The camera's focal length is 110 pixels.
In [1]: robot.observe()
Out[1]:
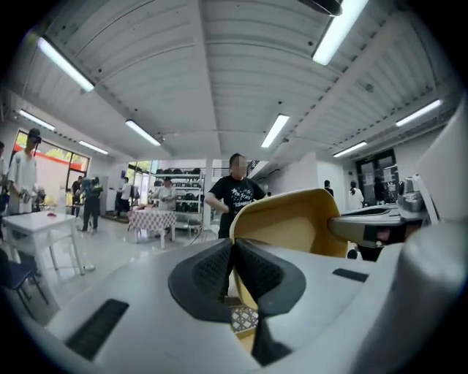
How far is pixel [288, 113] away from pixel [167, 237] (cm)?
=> about 419 centimetres
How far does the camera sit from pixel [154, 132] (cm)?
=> about 254 centimetres
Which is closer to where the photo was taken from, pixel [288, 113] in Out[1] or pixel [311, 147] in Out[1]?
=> pixel [288, 113] in Out[1]
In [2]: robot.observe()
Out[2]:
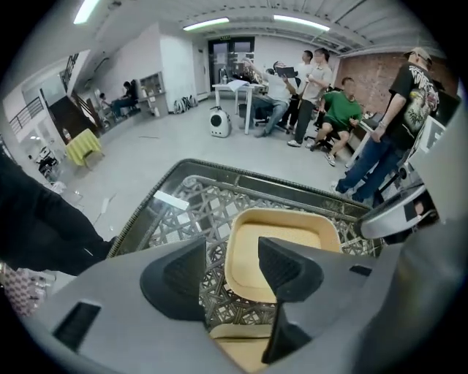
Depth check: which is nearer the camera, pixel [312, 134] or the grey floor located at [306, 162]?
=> the grey floor located at [306, 162]
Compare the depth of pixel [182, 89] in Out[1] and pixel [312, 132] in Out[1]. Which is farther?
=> pixel [312, 132] in Out[1]
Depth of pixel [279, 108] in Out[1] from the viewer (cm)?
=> about 185 centimetres
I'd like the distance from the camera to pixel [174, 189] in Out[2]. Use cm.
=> about 23 centimetres
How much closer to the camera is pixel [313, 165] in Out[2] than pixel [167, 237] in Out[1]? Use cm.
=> 120 centimetres
